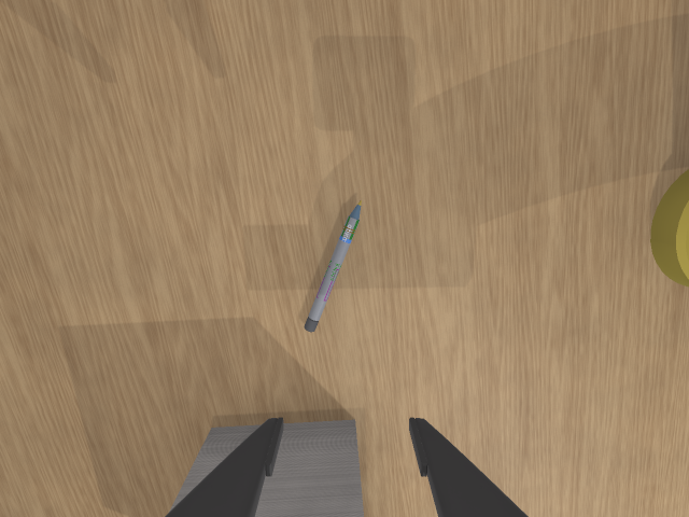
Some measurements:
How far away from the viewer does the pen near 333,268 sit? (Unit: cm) Its depth is about 21.1 cm.
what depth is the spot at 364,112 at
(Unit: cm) I'd say 19.9 cm.
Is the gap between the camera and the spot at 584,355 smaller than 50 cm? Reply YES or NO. YES
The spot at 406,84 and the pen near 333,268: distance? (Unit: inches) Somewhere around 4.7 in.
